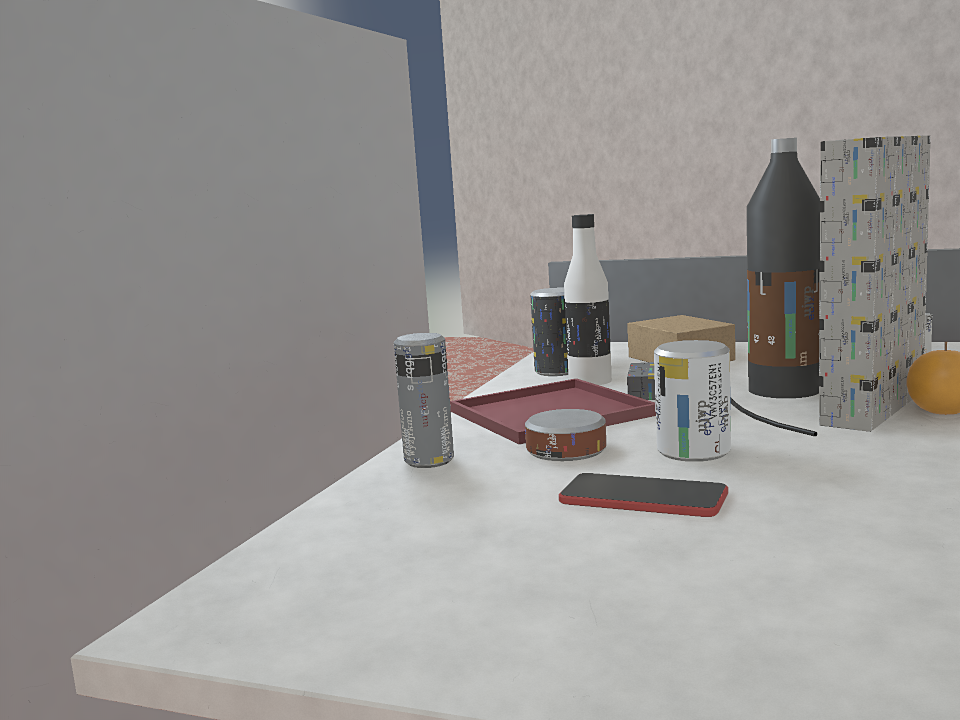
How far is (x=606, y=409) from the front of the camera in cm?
111.2

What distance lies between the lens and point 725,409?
900 mm

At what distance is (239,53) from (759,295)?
71.3 cm

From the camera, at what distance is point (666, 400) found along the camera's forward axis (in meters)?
0.904

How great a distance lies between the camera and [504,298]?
5.732m

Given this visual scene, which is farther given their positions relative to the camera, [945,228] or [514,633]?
[945,228]

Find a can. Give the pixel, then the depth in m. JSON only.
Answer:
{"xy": [549, 332], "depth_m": 1.311}

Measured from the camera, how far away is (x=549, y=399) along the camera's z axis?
46.48 inches

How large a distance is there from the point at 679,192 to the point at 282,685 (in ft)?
13.241

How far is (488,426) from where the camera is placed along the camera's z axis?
3.500 ft

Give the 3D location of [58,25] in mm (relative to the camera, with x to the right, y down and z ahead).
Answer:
(-406, -323, 880)

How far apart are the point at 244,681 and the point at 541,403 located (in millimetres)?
663

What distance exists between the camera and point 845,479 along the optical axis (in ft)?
2.710

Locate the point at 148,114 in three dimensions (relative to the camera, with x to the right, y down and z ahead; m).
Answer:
(-0.362, -0.268, 0.996)

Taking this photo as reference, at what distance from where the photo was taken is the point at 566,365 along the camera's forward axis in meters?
1.321

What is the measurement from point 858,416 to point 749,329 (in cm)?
21.1

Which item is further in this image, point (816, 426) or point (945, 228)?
point (945, 228)

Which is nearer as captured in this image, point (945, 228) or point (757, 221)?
point (757, 221)
